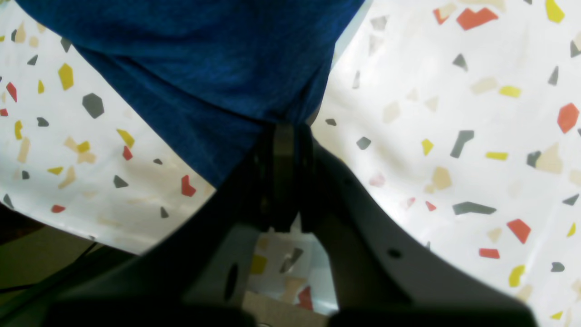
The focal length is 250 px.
The Euclidean distance from the table at (454, 136) to the surface at (332, 252) measures 8.8 centimetres.
As the crow flies, the t-shirt at (204, 59) to the surface at (106, 216) is 11.0 centimetres.
The real-world distance between the surface at (104, 105) and the surface at (558, 127) is approximately 23.6 centimetres.
From the lens, the table at (454, 136) is about 12.1 centimetres away.
Of the surface at (332, 252) and the surface at (425, 170), the one sitting further away is the surface at (425, 170).
From the viewpoint of this photo, the t-shirt at (204, 59) is 12.0 centimetres away.
From the camera's viewpoint, the farther of the surface at (489, 215) and the surface at (106, 216) is the surface at (106, 216).
